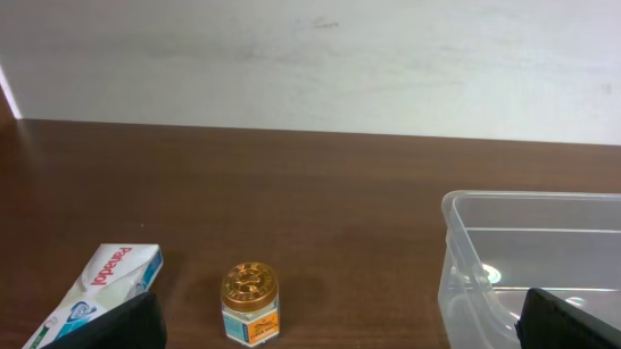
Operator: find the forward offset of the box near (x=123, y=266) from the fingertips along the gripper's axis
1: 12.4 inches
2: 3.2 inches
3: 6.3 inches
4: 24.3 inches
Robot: 3
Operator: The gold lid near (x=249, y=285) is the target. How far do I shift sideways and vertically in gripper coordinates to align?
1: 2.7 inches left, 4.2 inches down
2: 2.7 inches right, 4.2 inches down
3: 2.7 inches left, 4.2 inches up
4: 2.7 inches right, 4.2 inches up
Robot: 1
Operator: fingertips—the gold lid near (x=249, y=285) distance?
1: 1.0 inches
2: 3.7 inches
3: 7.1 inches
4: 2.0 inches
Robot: 3
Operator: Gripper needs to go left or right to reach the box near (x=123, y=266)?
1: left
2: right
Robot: 1
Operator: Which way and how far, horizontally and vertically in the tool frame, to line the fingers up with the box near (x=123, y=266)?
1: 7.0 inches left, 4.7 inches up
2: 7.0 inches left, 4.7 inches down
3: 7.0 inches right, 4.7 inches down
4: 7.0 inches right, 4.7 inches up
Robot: 2
